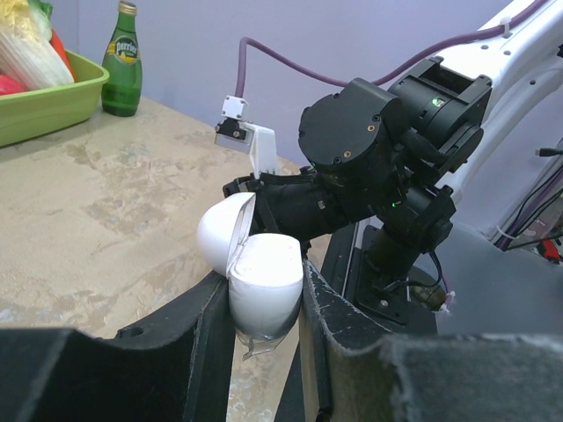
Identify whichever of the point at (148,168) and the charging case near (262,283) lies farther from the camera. the point at (148,168)
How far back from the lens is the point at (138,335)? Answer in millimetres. 71 mm
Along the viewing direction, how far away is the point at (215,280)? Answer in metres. 0.116 m
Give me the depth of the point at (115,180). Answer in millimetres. 475 mm
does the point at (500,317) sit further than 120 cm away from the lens no
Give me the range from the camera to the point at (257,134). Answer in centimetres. 31.4 cm
